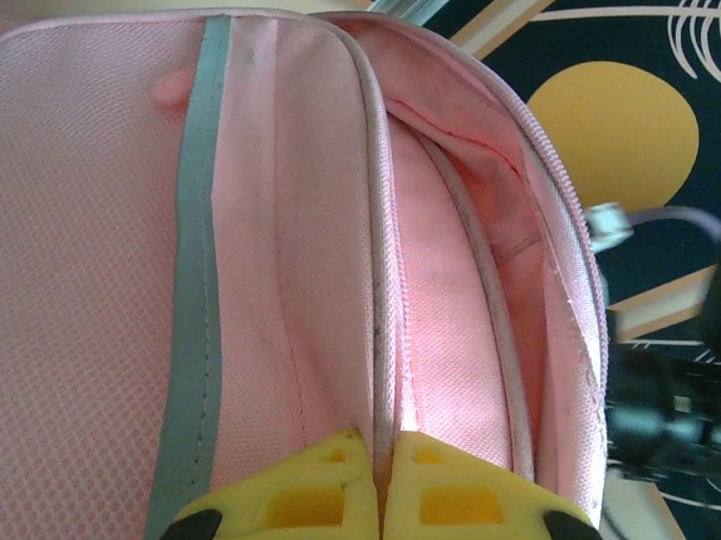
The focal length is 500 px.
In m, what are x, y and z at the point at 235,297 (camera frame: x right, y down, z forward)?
(-0.033, 0.007, 0.133)

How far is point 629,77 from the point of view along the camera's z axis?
48.8 centimetres

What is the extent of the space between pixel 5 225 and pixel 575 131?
0.524m

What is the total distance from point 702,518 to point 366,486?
0.645m

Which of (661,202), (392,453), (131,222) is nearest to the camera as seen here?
(392,453)

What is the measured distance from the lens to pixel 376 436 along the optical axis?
87 millimetres

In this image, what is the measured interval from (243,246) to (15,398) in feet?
0.216

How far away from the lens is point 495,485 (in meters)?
0.070

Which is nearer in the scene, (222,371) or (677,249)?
(222,371)

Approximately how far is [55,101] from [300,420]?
0.130 m

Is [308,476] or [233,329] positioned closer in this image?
[308,476]

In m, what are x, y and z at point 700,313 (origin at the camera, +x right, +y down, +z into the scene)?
(0.165, 0.021, 0.237)

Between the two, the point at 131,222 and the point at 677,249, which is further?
the point at 677,249

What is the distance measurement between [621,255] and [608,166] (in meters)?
0.096

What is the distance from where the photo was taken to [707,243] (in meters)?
0.482

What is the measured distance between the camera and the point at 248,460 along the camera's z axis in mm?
114

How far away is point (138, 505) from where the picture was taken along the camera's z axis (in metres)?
0.111

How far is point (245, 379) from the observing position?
0.123 m

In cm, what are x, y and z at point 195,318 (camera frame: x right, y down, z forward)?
(-4.3, 1.2, 12.8)

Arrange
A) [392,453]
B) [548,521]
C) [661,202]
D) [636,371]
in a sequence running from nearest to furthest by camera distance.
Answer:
[548,521] → [392,453] → [636,371] → [661,202]

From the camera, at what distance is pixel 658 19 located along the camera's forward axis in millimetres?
466

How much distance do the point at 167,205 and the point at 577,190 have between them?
1.612 ft

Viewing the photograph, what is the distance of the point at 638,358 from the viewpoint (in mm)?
240
